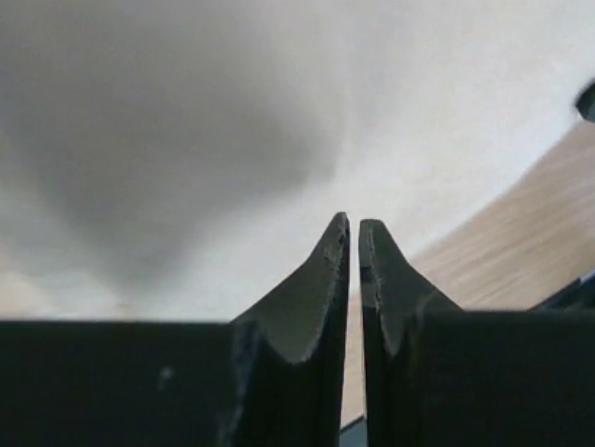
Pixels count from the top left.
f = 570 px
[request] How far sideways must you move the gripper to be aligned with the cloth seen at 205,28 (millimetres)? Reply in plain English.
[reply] Laterally, the cloth seen at 205,28 lies away from the gripper tips by 35 mm to the left.
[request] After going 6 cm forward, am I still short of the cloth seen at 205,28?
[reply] no
